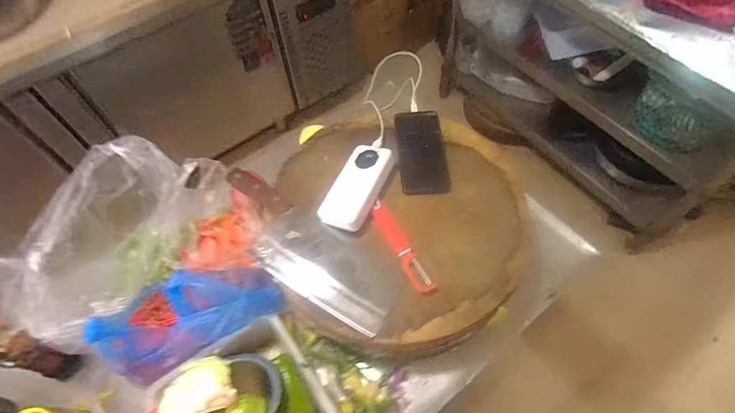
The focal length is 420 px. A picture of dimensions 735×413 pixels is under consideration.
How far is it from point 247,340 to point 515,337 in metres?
1.03

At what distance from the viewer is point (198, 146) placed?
5.292ft

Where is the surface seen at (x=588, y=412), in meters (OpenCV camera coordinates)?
(0.703, 0.657, 1.323)

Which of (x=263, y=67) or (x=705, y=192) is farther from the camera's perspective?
(x=263, y=67)

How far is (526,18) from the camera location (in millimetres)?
1435

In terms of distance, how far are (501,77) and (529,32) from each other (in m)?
0.25

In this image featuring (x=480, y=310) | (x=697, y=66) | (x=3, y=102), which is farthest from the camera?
(x=3, y=102)

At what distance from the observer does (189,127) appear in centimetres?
156.9

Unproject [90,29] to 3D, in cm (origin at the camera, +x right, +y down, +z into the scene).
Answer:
(-82.8, -52.9, 124.3)

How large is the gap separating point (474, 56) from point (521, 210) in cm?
126.7

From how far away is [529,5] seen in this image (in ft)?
4.59

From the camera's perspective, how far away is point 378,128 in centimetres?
74.6

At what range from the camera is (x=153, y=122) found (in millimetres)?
1478

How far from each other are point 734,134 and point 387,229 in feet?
3.31

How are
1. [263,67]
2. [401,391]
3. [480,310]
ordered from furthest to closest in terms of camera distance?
[263,67] > [401,391] > [480,310]

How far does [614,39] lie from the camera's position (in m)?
1.17

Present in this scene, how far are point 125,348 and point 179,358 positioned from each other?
3.41 inches

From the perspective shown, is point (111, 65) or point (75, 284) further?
point (111, 65)

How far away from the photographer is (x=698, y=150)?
3.888ft

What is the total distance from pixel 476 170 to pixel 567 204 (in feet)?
4.01

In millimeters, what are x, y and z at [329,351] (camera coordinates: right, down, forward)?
(-60, 227, 649)

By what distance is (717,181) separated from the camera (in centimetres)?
120.6
